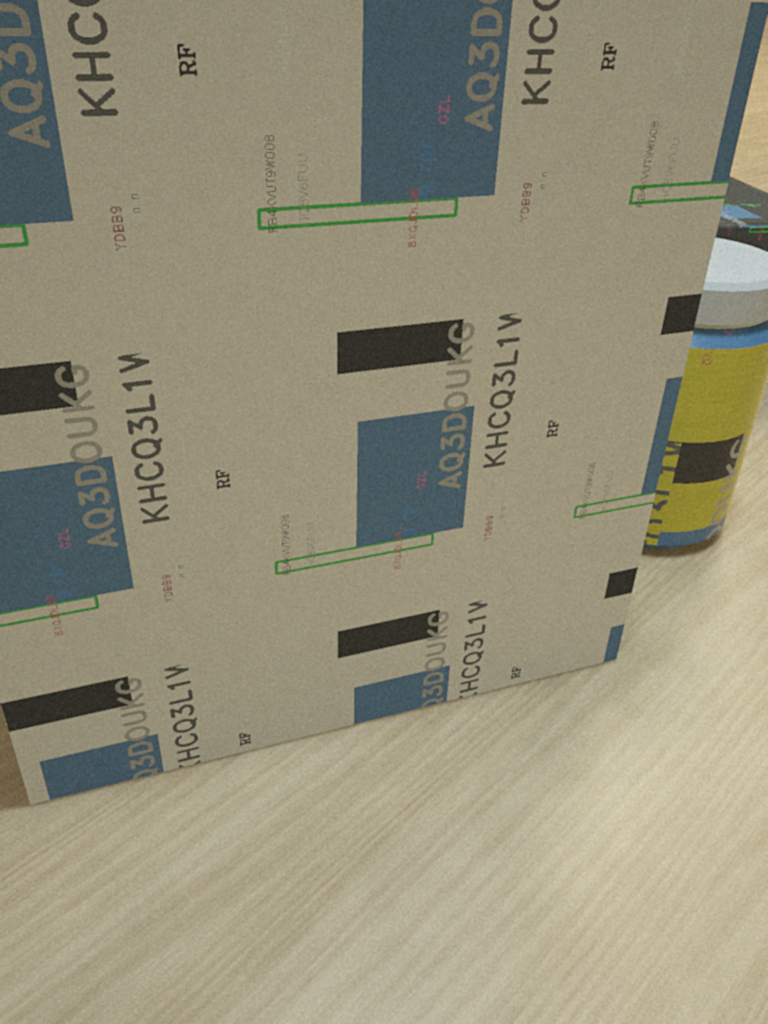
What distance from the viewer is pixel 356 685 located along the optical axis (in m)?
0.24

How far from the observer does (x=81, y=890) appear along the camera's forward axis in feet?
0.67

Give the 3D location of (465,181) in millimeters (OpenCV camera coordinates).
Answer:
(16, -66, 175)

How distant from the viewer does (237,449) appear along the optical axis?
0.621 ft

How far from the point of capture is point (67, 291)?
0.16 meters

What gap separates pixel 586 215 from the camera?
18.8 centimetres

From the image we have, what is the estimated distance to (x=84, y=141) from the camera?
0.486 ft

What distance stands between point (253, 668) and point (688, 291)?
14.2cm

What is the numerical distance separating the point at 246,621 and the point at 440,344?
83 mm

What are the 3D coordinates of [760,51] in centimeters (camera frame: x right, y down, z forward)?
(87.2, -106.7, 201.8)

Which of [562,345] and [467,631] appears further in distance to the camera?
[467,631]

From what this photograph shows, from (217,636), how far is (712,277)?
188 mm

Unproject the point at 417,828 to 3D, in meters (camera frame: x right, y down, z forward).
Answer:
(0.009, 0.081, 0.222)

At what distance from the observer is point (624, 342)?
8.27 inches

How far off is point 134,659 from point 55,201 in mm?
107

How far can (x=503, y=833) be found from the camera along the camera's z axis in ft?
0.72

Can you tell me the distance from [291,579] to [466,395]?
0.06 metres

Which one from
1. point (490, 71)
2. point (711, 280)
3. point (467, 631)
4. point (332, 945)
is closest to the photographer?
point (490, 71)

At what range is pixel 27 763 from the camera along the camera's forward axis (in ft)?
0.71

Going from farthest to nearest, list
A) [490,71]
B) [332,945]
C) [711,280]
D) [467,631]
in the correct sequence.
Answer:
[711,280], [467,631], [332,945], [490,71]

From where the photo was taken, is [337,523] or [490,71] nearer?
[490,71]

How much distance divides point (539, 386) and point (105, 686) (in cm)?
12.7
